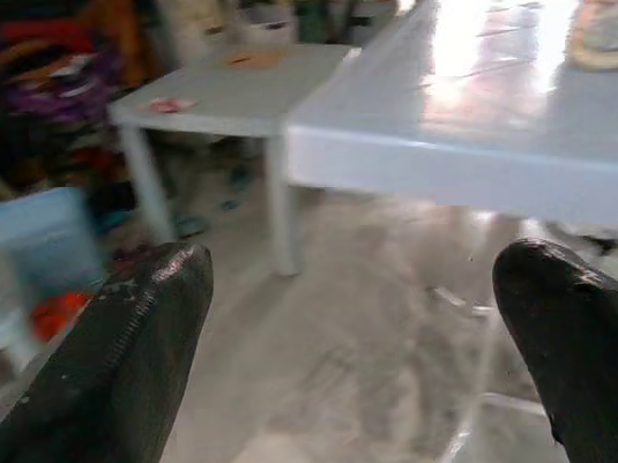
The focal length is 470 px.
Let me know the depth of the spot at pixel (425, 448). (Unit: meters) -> 0.83 m
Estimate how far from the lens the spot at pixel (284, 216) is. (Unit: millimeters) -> 1166 mm
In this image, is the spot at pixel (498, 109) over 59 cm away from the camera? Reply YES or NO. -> NO
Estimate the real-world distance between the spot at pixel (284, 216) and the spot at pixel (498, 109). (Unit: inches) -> 34 in
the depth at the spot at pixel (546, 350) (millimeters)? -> 77 mm
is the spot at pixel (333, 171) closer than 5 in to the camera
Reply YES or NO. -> NO
